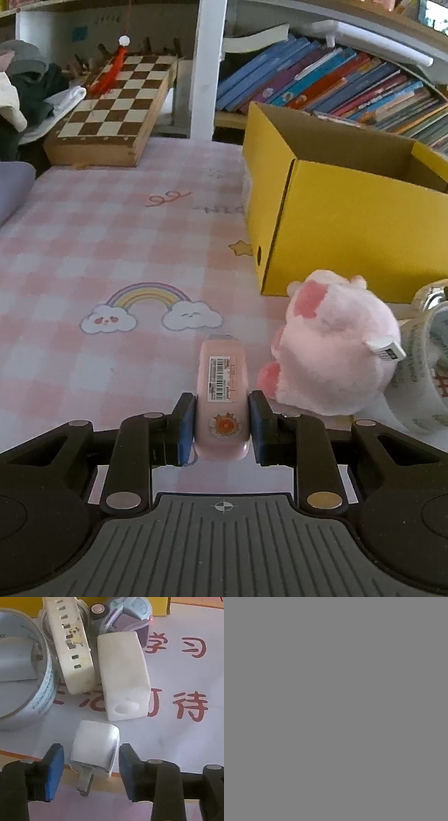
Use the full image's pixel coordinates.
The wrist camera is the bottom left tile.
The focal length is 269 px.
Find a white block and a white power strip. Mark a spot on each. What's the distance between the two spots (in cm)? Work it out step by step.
White block: at (123, 673), depth ≈ 16.7 cm
White power strip: at (70, 641), depth ≈ 16.8 cm
Difference across the image ≈ 4.0 cm
Depth difference = 16.8 - 16.7 = 0.1 cm
Straight-line distance = √(difference across the image² + depth difference²) = √(4.0² + 0.1²) = 4.0 cm
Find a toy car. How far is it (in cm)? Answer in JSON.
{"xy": [127, 610], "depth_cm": 20.5}
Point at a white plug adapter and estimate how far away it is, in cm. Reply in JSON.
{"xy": [95, 747], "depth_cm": 14.0}
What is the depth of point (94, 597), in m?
0.24
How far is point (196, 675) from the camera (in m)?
0.21
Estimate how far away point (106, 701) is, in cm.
16.9
